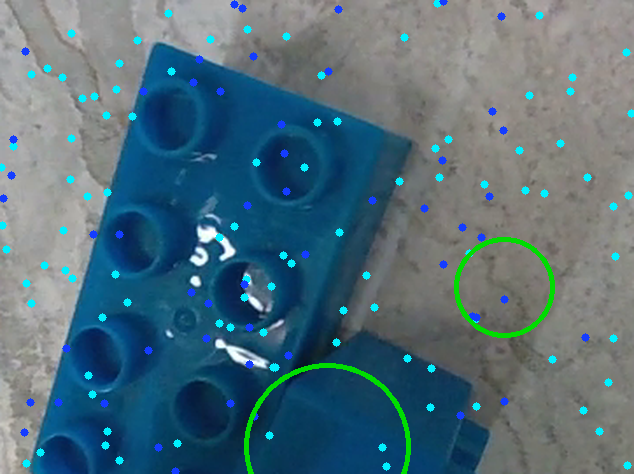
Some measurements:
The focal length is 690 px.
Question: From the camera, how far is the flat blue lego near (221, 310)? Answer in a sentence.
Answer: Its depth is about 83mm.

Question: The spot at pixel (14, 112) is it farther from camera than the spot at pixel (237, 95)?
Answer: yes

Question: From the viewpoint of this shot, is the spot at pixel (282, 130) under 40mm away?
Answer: no

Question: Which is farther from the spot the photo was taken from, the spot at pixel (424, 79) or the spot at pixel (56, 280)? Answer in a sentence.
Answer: The spot at pixel (56, 280) sits farther back.

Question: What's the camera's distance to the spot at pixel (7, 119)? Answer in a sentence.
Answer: The depth is 119mm.

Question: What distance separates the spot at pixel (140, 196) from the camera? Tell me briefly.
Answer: Close to 90mm.

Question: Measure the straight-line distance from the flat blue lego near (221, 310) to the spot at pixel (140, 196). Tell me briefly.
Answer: About 19mm.

